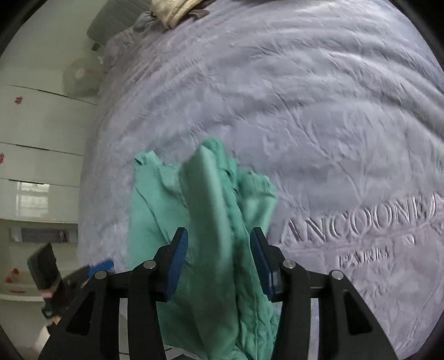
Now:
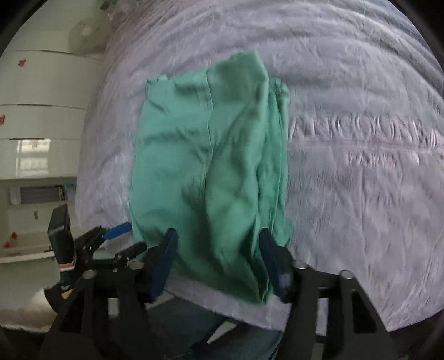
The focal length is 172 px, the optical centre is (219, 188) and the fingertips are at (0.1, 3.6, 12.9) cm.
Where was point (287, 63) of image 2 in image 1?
[279, 148]
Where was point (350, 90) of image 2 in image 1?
[348, 179]
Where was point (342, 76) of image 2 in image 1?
[340, 161]
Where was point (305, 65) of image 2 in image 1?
[299, 151]
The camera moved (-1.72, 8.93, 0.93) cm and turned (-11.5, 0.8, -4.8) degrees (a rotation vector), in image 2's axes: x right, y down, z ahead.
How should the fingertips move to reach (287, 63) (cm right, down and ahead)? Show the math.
Same point in image 1: (279, 148)
Lens distortion: too large to triangulate
Depth ≈ 16.9 cm
Right of the camera ≈ 9.1 cm
Down from the camera ≈ -16.5 cm
Offset = (right, down, depth) - fingertips = (9.1, -16.5, 16.9) - (0.1, 3.6, 12.9) = (9.0, -20.1, 4.0) cm
Between the fingers? no
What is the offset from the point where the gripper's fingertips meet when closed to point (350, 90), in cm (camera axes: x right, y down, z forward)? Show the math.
Same point in image 1: (348, 179)
Lens distortion: too large to triangulate
Depth ≈ 13.0 cm
Right of the camera ≈ 15.3 cm
Down from the camera ≈ -11.4 cm
Offset = (right, down, depth) - fingertips = (15.3, -11.4, 13.0) - (0.1, 3.6, 12.9) = (15.2, -15.0, 0.1) cm
Between the fingers? no
